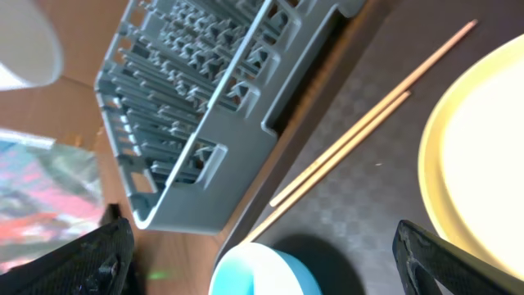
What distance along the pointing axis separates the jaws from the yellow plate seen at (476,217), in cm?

About 7.1 cm

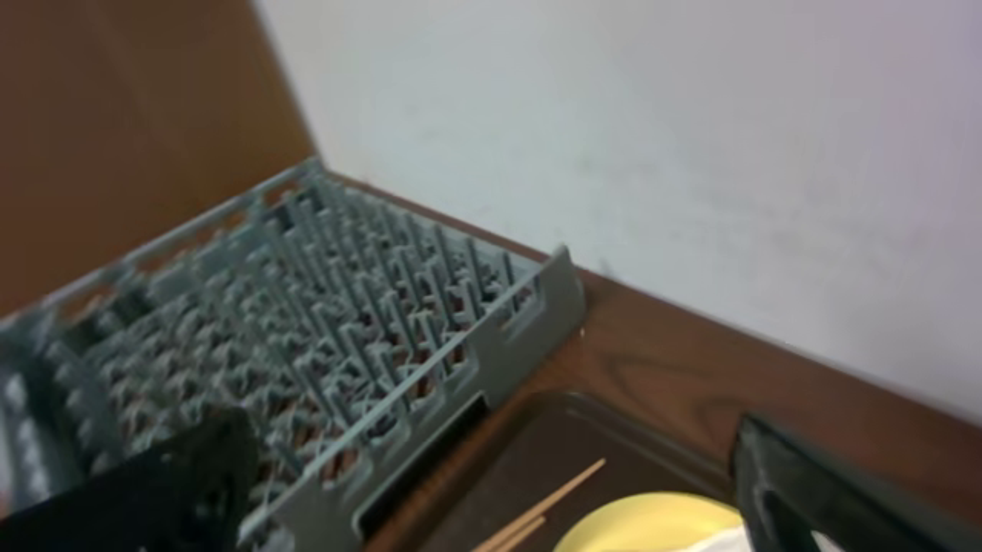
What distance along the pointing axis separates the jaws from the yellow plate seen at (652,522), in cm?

About 18.0 cm

